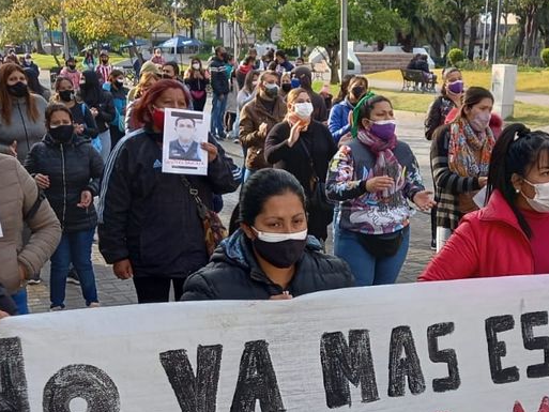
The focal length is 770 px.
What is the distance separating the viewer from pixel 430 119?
839cm

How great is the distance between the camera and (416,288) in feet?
8.86

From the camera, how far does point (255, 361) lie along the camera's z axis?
8.26 ft

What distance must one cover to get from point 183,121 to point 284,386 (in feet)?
6.29

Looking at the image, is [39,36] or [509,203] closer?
[509,203]

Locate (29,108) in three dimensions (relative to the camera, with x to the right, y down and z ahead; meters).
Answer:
(-1.93, -0.78, 6.28)

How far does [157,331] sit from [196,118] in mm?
1896

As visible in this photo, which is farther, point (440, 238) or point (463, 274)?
point (440, 238)

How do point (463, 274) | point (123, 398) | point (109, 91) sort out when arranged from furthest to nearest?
point (109, 91) → point (463, 274) → point (123, 398)

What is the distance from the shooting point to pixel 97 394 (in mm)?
2390

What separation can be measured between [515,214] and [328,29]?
2278 centimetres

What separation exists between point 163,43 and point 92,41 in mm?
19112

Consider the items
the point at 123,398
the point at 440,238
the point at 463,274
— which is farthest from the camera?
the point at 440,238

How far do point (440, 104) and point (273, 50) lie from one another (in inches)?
403

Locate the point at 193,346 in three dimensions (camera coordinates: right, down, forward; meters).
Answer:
(-0.25, 0.44, 2.47)

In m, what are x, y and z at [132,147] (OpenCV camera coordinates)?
(-0.74, -0.31, 4.10)

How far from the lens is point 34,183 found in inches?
159

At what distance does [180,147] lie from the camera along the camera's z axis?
406 cm

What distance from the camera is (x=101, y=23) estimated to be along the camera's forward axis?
3527 centimetres

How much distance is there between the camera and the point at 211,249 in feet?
13.8

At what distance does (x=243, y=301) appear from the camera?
250cm

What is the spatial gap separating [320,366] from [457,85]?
17.0 feet

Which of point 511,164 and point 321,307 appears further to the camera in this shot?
point 511,164
